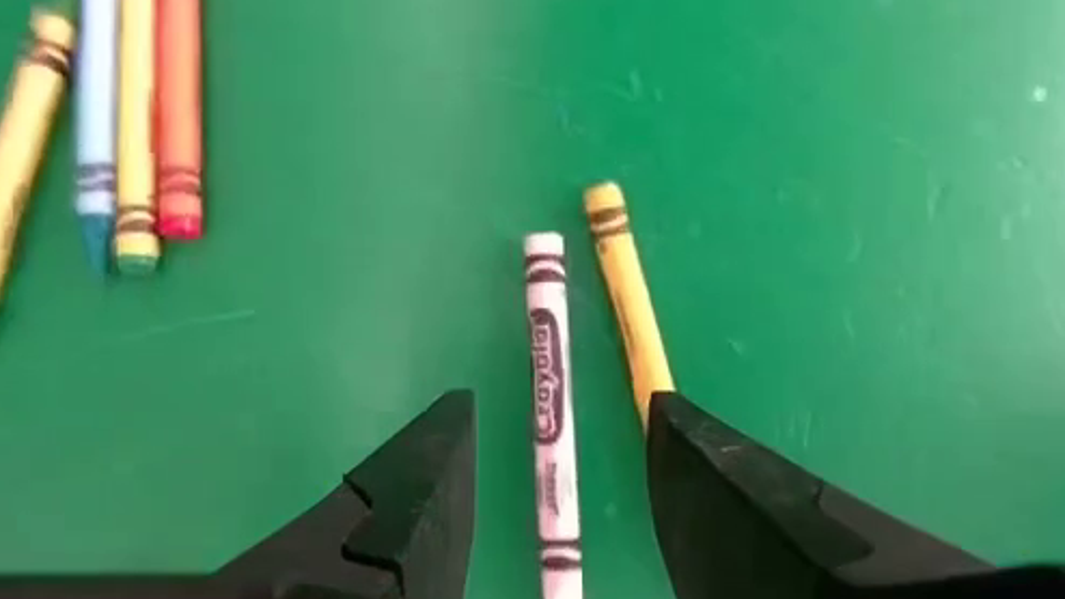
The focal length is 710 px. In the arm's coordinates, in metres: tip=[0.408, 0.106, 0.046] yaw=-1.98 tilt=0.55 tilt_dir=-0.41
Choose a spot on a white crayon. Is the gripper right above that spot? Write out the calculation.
White crayon: at (548, 447)
Going straight down, the gripper lands at: (559, 435)
Error right in the picture ≈ -0.002 m
Error up in the picture ≈ -0.003 m
Picture right, in the arm's axes = (cos(yaw), sin(yaw)) = (cos(-1.98), sin(-1.98)) = (-0.398, -0.917)
Picture up, in the arm's axes = (-sin(yaw), cos(yaw)) = (0.917, -0.398)
Move = error right × picture right + error up × picture up = -0.002 × (-0.398, -0.917) + (-0.003) × (0.917, -0.398) = (-0.002, 0.003) m
Goal = tip + move = (0.408, 0.106) + (-0.002, 0.003) = (0.406, 0.109) m
Distance to move = √((-0.002)² + 0.003²) = 0.004 m
Lined up (within 0.02 m)? 0.004 < 0.02, so yes
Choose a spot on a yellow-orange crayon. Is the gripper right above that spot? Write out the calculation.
Yellow-orange crayon: at (628, 307)
Going straight down, the gripper lands at: (559, 435)
Error right in the picture ≈ 0.016 m
Error up in the picture ≈ 0.028 m
Picture right, in the arm's axes = (cos(yaw), sin(yaw)) = (cos(-1.98), sin(-1.98)) = (-0.398, -0.917)
Picture up, in the arm's axes = (-sin(yaw), cos(yaw)) = (0.917, -0.398)
Move = error right × picture right + error up × picture up = 0.016 × (-0.398, -0.917) + 0.028 × (0.917, -0.398) = (0.019, -0.026) m
Goal = tip + move = (0.408, 0.106) + (0.019, -0.026) = (0.427, 0.080) m
Distance to move = √(0.019² + (-0.026)²) = 0.032 m
Lined up (within 0.02 m)? 0.032 ≥ 0.02, so no
